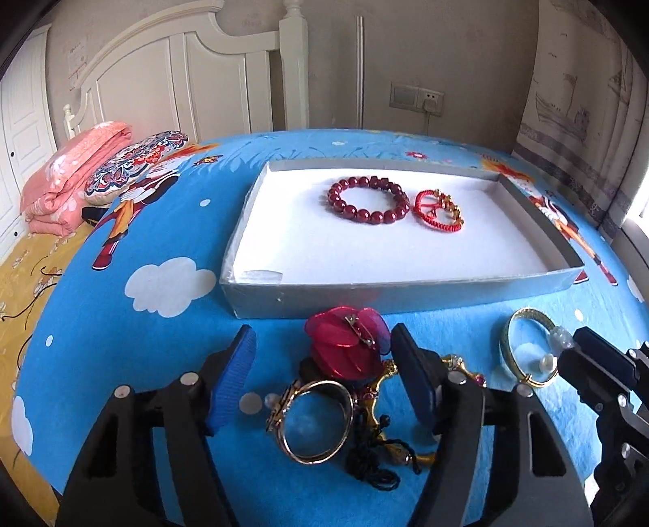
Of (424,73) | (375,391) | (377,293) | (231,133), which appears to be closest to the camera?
(375,391)

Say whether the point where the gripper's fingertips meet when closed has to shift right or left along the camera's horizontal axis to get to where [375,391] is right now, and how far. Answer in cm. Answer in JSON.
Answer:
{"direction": "right", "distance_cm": 2.5}

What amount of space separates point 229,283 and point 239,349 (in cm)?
4.2

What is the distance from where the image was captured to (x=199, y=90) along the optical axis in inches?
25.52

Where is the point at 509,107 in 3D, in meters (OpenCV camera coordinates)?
(0.634, -0.544, 0.540)

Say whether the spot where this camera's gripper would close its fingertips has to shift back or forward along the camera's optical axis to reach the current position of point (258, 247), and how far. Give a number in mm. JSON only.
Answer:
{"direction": "forward", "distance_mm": 54}

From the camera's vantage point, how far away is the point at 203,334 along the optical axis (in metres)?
0.138

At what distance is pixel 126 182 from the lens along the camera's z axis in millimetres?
463

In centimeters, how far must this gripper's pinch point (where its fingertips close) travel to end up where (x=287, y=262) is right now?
6.6

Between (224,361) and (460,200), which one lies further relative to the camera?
(460,200)

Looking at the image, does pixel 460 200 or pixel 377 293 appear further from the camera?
pixel 460 200

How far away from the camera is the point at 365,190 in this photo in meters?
0.248

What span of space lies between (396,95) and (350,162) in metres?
0.617

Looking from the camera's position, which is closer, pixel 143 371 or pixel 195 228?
pixel 143 371

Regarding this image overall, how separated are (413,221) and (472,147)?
40.9cm

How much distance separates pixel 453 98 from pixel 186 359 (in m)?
0.910

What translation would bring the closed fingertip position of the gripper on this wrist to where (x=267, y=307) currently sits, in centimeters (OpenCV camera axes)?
(-3.1, -1.2, 0.5)

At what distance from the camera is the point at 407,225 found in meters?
0.209

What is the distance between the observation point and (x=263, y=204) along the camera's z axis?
209 millimetres

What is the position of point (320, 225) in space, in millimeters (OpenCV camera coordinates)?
(-2, -34, 206)

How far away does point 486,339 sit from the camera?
13.1 cm

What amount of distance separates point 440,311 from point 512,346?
0.060 m

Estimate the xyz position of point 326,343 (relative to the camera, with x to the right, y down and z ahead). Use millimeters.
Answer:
(1, 34, 108)

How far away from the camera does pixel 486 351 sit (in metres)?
0.125

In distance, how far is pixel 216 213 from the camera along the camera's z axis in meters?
0.232

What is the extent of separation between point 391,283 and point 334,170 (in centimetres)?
16.9

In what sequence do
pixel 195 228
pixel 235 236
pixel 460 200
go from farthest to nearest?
pixel 460 200
pixel 195 228
pixel 235 236
